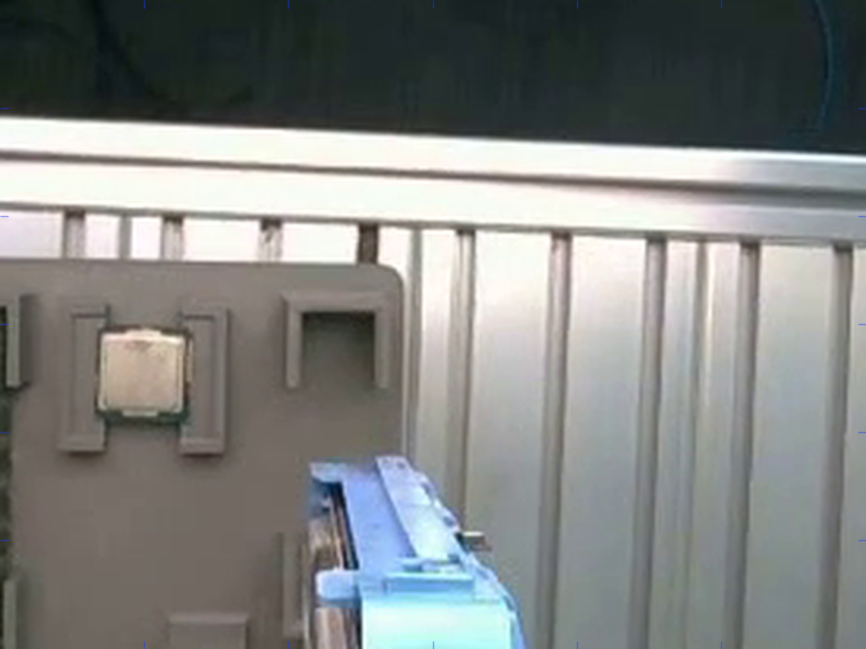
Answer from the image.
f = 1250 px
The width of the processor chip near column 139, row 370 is 34 millimeters.
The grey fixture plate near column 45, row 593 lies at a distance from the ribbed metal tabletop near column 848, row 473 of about 331 millimeters.
